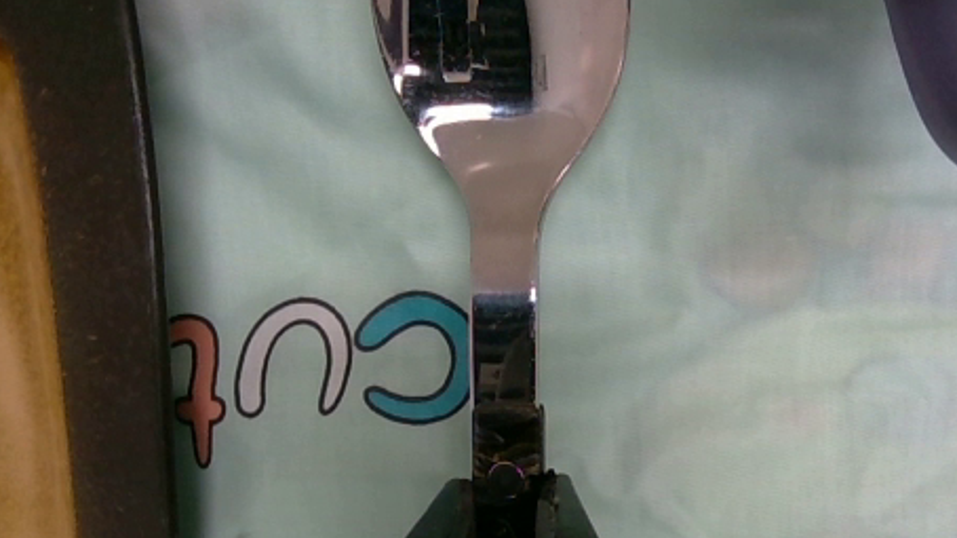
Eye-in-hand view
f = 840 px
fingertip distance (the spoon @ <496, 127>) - 0.063 meters
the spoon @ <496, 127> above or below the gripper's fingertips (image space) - above
